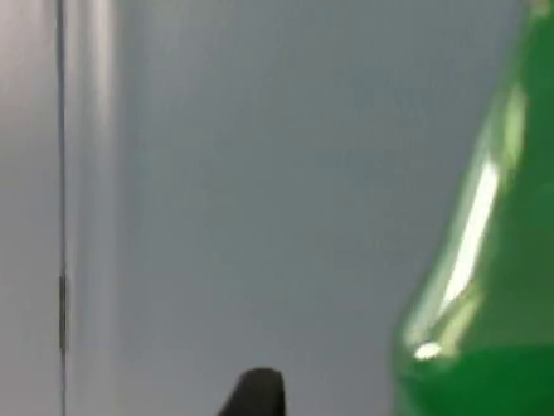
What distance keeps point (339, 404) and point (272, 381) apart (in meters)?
0.23

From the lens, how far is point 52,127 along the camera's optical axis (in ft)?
1.46

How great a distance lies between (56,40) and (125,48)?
56mm

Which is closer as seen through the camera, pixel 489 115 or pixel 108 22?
pixel 489 115

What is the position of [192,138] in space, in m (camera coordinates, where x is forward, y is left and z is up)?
(0.377, 0.041, 0.034)

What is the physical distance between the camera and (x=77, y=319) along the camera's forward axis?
438 millimetres

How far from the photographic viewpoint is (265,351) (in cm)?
35.3

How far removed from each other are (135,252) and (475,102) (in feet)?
0.66

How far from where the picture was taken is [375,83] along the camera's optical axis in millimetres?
311

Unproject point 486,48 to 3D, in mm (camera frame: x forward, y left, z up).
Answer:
(281, -77, 59)

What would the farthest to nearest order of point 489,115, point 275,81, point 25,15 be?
point 25,15 > point 275,81 > point 489,115

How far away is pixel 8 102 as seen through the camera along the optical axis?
466 millimetres

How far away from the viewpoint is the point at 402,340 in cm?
29.7

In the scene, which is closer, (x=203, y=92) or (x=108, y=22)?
(x=203, y=92)

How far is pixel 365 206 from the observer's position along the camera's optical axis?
1.037 ft

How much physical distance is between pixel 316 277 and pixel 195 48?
128 mm

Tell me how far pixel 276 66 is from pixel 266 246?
81 millimetres

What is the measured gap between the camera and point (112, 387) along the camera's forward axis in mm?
420

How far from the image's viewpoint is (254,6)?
1.145ft

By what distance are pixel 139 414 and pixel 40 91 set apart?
0.19 meters

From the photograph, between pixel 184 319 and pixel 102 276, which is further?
pixel 102 276

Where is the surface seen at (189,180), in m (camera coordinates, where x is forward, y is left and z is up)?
(0.380, 0.043, 0.013)

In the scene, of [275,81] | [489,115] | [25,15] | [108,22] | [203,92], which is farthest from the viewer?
[25,15]
